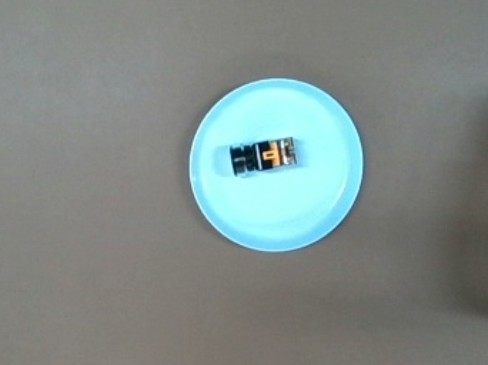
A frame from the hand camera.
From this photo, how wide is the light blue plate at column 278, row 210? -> 18.6 cm.
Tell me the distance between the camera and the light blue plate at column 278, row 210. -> 61.7 cm.
